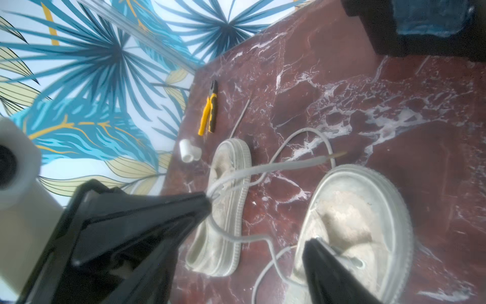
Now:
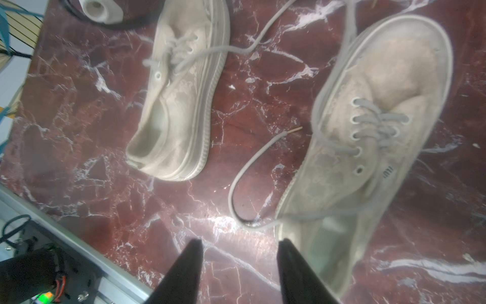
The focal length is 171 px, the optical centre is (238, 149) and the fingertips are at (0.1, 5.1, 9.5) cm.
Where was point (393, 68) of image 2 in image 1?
[348, 210]
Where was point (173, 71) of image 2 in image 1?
[213, 203]
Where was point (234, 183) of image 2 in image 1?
[255, 287]
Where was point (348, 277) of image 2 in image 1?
out of view
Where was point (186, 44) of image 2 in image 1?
[221, 184]
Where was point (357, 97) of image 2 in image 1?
[317, 236]
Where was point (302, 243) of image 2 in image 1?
out of view
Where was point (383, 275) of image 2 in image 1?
out of view
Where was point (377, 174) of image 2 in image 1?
out of view
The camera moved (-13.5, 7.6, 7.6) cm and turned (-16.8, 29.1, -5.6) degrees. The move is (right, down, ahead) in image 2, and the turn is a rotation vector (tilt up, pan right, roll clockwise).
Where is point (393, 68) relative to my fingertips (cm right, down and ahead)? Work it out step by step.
In image 1: (348, 210)
Lens distortion: small
Without the rotation = (348, 210) rotated by (16.8, -29.1, 5.6) degrees = (243, 156)
Disparity in x = 243 - 393 = -150 px
Pixels from centre = 243 - 238 = 5 px
Depth = (focal length * move right - pixels from centre * move ahead) / disparity = (171 * (-13.5) - 5 * 7.6) / (-150) = (-2308.5 - 38) / (-150) = -2346.5 / (-150) = 15.6 cm
Right of the camera: about 14.2 cm
Down from the camera: about -7.0 cm
Offset = (right, down, depth) - fingertips = (14.2, -7.0, 15.6) - (0.1, 5.1, 9.5) = (14.1, -12.1, 6.1) cm
Is that point where the fingertips would close? no
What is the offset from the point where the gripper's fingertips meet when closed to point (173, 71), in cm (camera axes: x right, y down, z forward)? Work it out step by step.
In image 1: (213, 203)
Lens distortion: small, but non-square pixels can throw off triangulation
Depth: about 19.1 cm
Right of the camera: about -7.3 cm
Down from the camera: about -8.2 cm
Offset = (right, down, depth) - fingertips = (-7.3, -8.2, 19.1) - (0.1, 5.1, 9.5) = (-7.4, -13.3, 9.6) cm
Is that point where the fingertips would close? no
